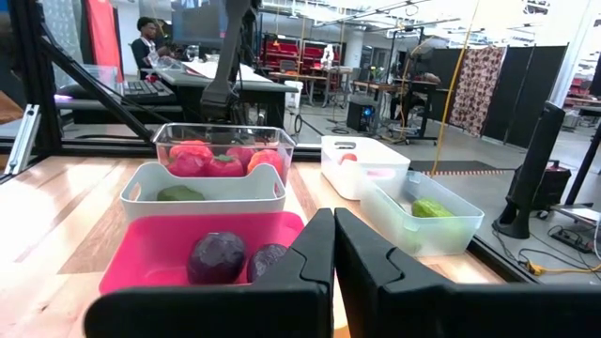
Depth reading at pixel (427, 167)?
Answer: 10.6 feet
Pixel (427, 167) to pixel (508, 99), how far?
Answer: 5.9 feet
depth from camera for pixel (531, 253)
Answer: 6.9 feet
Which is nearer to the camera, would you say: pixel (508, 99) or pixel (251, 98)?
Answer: pixel (251, 98)
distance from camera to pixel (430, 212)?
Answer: 1.5 feet
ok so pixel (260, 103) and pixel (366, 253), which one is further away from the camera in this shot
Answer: pixel (260, 103)
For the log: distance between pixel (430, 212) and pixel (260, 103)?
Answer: 4.0 feet
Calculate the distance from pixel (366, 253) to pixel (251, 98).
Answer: 5.0 feet
